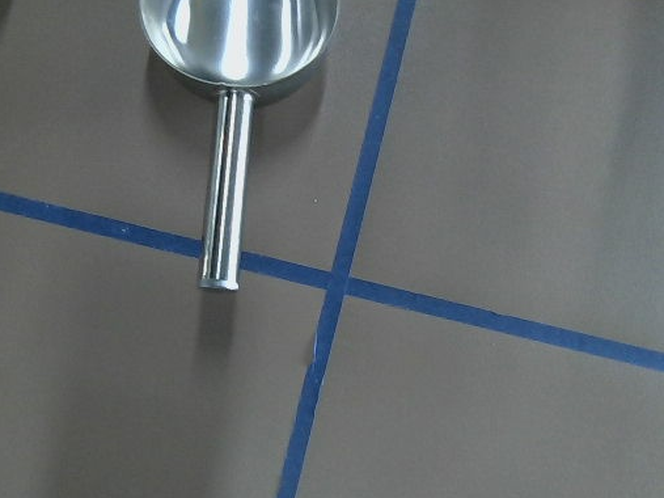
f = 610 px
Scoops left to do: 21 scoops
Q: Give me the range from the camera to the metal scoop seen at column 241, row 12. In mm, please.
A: ~311 mm.
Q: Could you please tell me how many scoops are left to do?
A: 21 scoops
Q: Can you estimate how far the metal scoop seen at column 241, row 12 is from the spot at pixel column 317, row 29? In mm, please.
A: ~40 mm.
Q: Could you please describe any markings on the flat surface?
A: The grey-brown surface is marked with dark blue lines that cross each other.
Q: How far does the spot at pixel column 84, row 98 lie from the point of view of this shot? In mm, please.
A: ~326 mm.
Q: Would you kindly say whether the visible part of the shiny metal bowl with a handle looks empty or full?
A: It looks empty.
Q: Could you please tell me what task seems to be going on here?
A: No clear action is visible, but the robot may be about to pick up the metal scoop.
